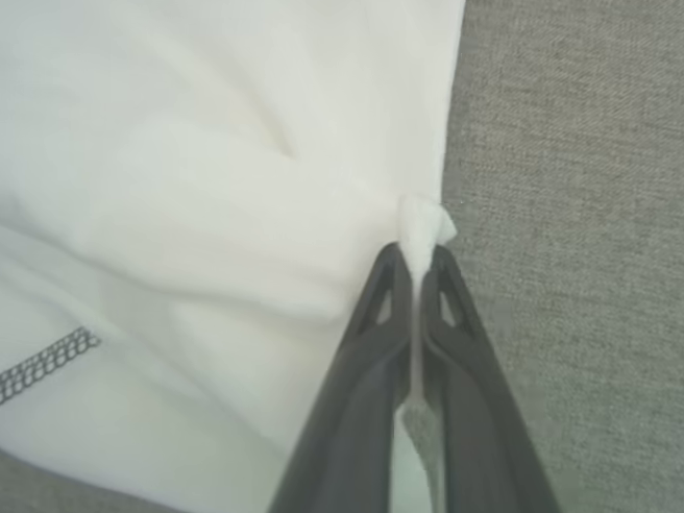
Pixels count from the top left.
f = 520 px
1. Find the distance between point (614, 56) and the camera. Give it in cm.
The depth is 12.7 centimeters.
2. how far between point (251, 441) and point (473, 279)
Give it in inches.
About 2.6 inches, straight-line.
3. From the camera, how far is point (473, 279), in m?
Approximately 0.128 meters.
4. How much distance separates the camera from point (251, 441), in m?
0.131 meters or so.
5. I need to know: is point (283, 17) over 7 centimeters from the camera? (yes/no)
Yes.
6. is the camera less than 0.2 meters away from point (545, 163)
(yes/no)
Yes.
